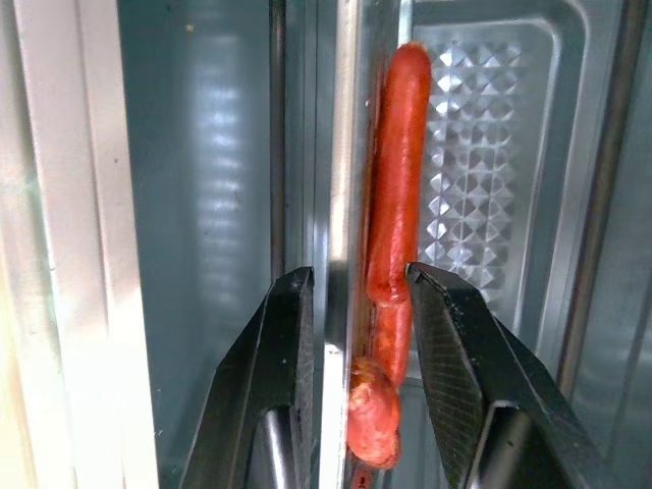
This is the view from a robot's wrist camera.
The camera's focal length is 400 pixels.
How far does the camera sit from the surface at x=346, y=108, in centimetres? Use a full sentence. Along the camera's viewing axis, the surface at x=346, y=108 is 8.6 cm out.
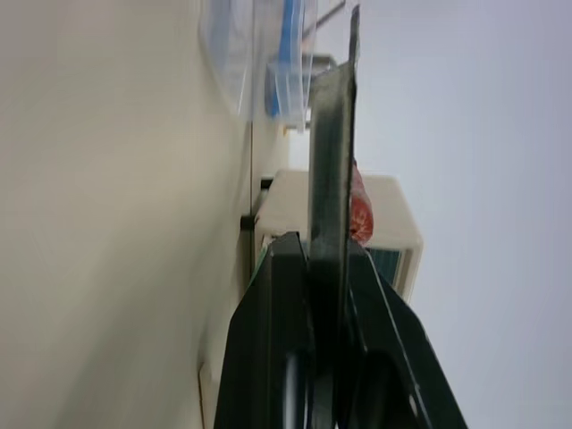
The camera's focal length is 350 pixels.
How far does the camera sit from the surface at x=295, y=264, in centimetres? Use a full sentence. Along the camera's viewing axis, the surface at x=295, y=264 is 7.2 cm out.
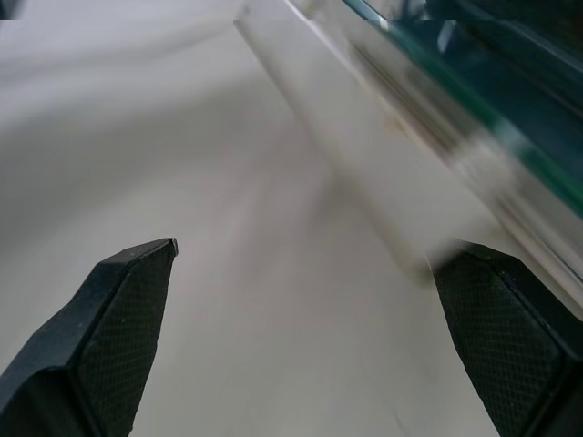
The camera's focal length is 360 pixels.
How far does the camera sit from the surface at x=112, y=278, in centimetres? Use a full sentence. Along the camera's viewing axis, the surface at x=112, y=278 is 6.9 cm out.
